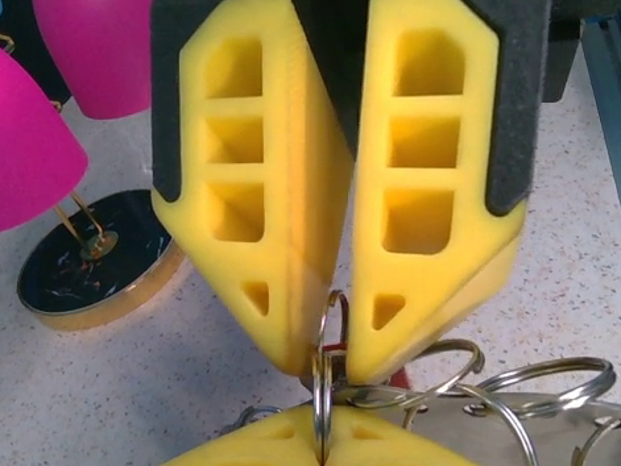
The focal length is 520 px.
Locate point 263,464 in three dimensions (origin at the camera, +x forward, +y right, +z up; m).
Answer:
(0.071, -0.007, -0.032)

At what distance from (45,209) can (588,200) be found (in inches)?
13.83

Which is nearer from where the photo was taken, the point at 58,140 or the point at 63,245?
the point at 58,140

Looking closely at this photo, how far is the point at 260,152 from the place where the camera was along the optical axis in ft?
0.305

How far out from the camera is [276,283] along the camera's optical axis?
8.6 cm

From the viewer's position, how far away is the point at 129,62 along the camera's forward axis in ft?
1.058

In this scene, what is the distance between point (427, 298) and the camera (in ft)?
0.254

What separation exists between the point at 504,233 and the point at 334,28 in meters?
0.062

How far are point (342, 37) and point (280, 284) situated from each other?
0.064 metres

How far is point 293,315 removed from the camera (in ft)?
0.284

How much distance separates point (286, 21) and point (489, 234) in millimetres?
47

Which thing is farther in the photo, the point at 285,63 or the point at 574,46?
the point at 574,46

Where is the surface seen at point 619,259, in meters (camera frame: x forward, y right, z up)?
(0.319, 0.195, -0.017)

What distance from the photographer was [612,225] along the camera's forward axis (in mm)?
340

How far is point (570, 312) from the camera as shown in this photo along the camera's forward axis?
0.302 meters

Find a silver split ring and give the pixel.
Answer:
(319, 382)

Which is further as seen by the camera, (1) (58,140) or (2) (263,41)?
(1) (58,140)

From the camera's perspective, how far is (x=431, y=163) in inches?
3.36
